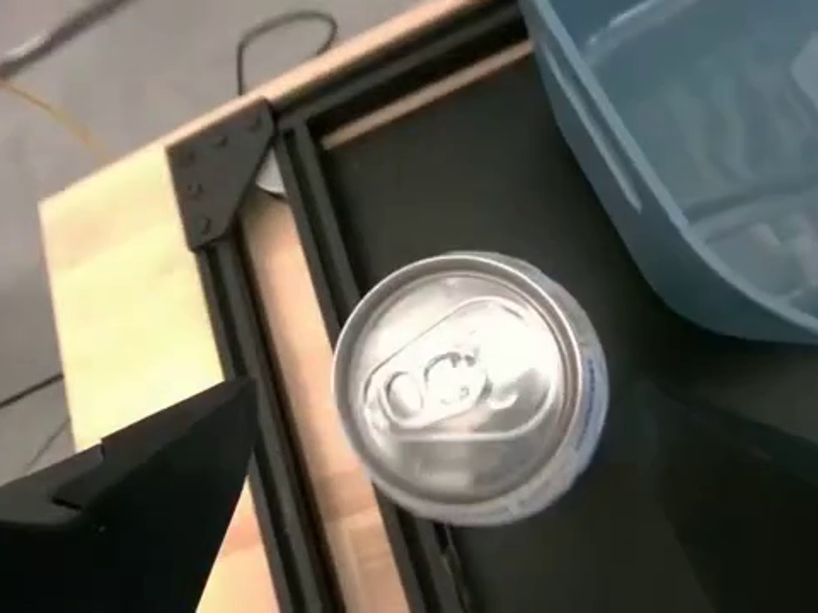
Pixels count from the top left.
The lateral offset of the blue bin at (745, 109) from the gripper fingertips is 5.2 in to the right.
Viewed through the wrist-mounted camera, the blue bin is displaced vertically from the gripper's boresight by 2.2 in up.
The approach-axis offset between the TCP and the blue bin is 5.6 in.
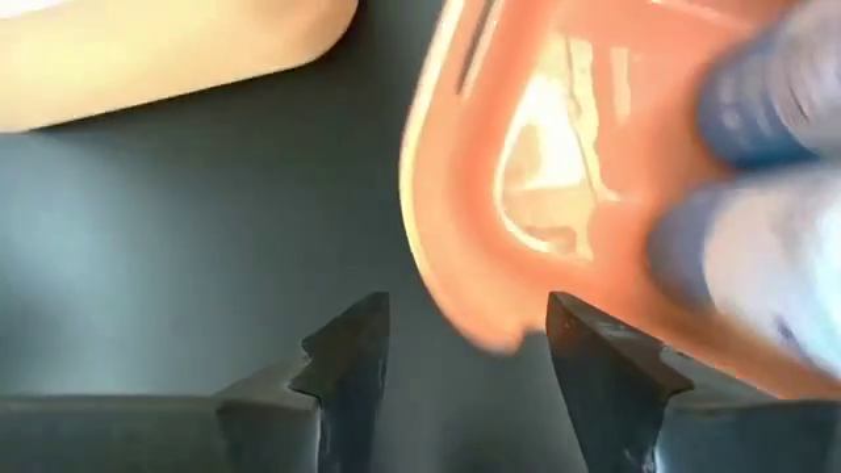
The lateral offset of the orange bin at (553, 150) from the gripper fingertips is 2.0 in to the right.
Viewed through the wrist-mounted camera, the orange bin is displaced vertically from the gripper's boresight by 0.9 in up.
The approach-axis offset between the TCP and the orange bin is 4.3 in.
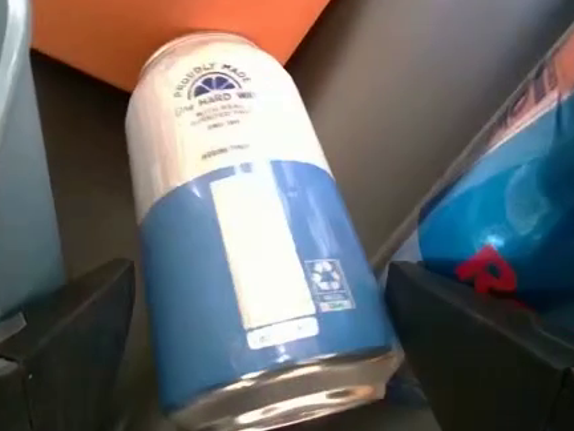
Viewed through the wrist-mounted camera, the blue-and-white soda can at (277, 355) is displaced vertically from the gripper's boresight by 0.2 in down.
